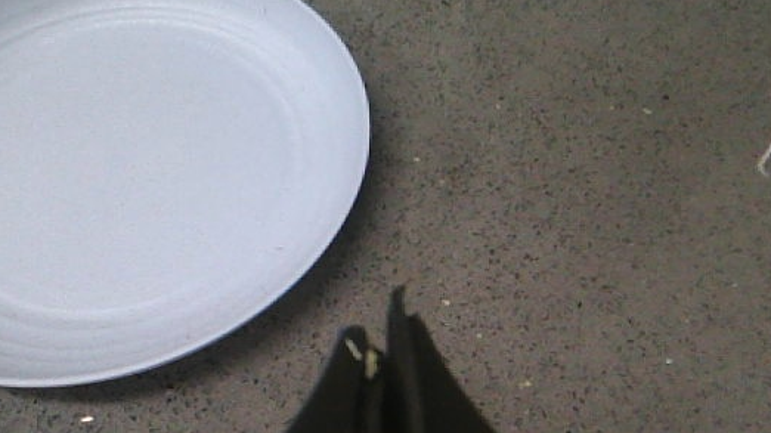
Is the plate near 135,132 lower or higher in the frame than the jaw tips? higher
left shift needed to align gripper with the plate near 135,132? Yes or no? yes
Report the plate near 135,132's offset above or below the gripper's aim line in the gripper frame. down: 2.9 cm
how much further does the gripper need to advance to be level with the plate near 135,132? 23.3 cm
